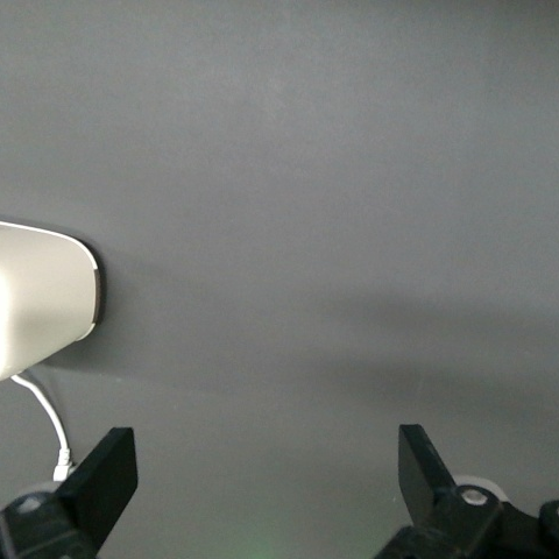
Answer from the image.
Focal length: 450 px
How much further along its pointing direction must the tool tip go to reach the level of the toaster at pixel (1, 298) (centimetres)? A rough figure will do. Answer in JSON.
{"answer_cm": 24}
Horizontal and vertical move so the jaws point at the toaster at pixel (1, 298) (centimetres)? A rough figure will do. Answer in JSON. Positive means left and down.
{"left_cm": 25, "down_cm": -3}
